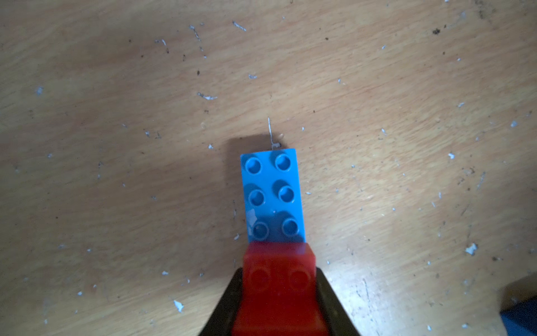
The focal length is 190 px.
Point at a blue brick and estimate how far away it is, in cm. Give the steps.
Position in the image: (271, 182)
Edges: (244, 200), (300, 195)
Size in the image = sqrt((300 - 244)^2 + (200 - 195)^2) = 56 px
Physical size: about 2.8 cm
Distance from the camera = focal length * physical size / size in the image = 190 * 2.8 / 56 = 9.5 cm
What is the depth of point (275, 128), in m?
0.122
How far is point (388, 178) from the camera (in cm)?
12.2
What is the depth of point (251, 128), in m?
0.122
